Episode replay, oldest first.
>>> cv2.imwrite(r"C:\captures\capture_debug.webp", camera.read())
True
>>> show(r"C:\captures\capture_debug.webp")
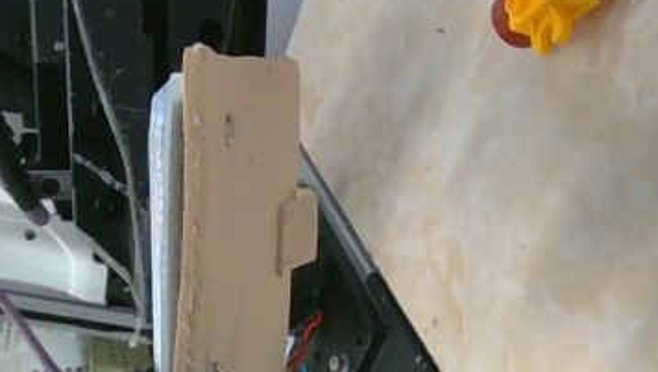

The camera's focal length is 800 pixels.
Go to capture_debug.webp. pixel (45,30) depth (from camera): 235 mm
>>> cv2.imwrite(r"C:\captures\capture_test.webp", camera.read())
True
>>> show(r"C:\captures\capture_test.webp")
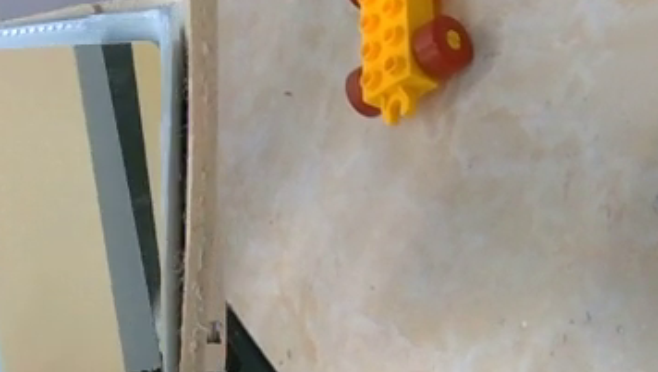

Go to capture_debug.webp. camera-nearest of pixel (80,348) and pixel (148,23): pixel (148,23)
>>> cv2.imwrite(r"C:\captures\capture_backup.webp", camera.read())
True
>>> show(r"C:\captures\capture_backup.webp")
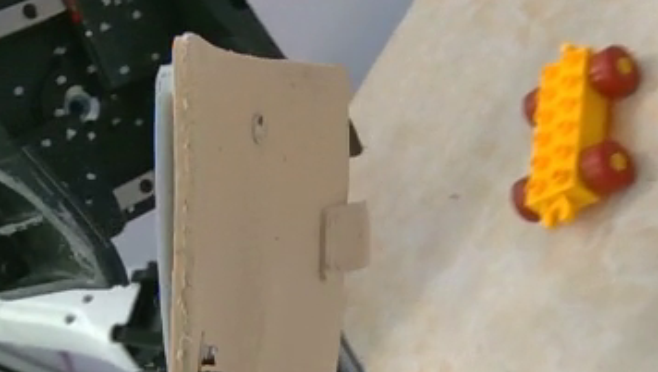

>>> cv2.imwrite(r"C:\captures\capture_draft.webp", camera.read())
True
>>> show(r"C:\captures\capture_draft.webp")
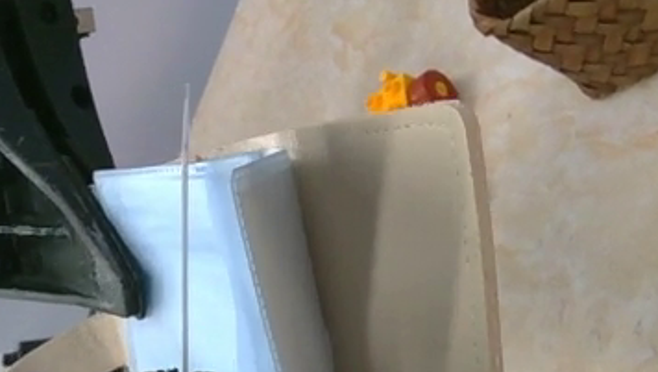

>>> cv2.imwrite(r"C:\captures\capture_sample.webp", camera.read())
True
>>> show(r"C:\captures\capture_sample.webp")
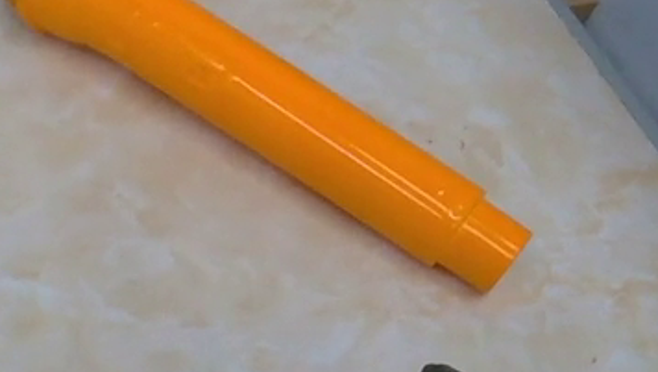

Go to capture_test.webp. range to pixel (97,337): 189 mm
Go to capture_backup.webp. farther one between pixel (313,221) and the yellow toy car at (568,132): the yellow toy car at (568,132)
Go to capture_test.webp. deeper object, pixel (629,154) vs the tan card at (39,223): pixel (629,154)
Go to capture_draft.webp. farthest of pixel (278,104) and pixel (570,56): pixel (278,104)
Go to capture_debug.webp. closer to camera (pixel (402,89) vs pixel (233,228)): pixel (233,228)
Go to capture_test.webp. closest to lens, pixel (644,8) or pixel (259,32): pixel (644,8)
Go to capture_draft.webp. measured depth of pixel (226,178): 184 mm
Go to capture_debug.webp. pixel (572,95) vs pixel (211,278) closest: pixel (211,278)
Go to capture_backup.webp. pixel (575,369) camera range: 411 mm
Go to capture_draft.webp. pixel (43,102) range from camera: 263 mm
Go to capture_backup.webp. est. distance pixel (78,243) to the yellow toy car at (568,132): 310 mm
